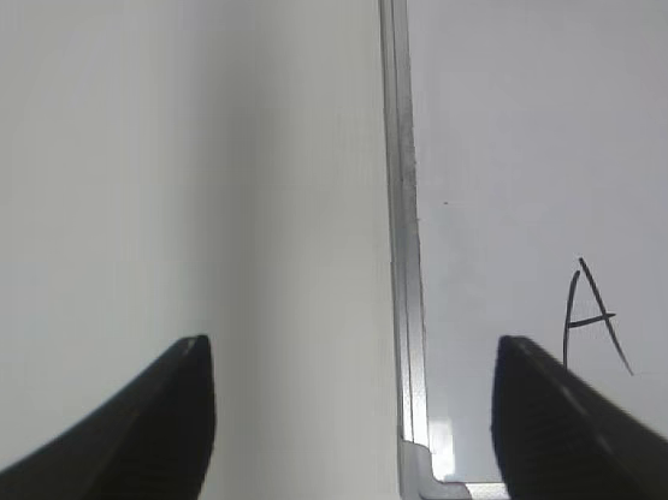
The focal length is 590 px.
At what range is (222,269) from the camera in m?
0.41

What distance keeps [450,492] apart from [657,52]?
1.074 ft

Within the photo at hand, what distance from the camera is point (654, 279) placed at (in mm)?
397

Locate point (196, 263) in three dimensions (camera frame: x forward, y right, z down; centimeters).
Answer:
(40.9, -9.5, 0.9)

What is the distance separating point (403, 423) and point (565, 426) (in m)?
0.32

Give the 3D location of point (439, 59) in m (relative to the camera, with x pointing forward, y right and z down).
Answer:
(0.410, 0.074, -0.134)

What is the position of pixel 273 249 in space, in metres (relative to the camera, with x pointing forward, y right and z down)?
(0.409, -0.042, 0.000)

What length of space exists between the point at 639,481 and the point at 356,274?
13.18 inches

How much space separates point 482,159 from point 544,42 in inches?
3.68

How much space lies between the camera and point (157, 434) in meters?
0.09

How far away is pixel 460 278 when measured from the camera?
0.40 metres

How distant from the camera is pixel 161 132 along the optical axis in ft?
1.36

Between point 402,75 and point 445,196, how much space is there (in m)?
0.09

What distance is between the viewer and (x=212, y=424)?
121mm

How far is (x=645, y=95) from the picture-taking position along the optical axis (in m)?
0.41

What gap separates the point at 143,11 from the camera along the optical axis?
0.42 meters

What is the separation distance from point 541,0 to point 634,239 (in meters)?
0.18

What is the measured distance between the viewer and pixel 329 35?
1.368 ft
